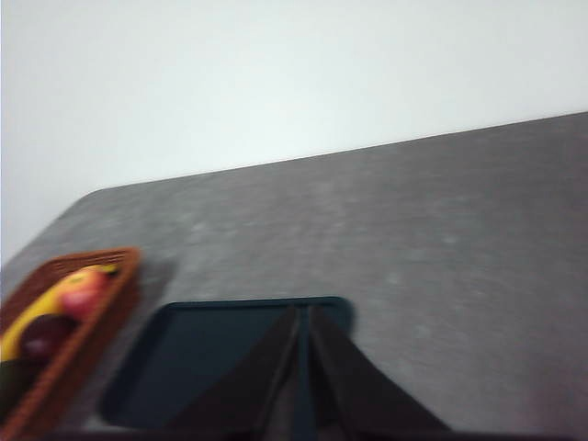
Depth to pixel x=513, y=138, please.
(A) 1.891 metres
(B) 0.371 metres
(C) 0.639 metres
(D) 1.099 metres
C
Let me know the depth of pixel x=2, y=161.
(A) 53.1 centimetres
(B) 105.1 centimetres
B
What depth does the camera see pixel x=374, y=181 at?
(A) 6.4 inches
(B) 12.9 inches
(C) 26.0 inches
C
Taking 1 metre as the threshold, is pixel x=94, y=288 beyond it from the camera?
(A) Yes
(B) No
B
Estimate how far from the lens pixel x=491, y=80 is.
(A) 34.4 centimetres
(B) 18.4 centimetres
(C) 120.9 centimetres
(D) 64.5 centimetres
D
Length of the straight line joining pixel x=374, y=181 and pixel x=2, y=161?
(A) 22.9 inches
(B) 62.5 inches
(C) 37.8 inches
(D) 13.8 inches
C
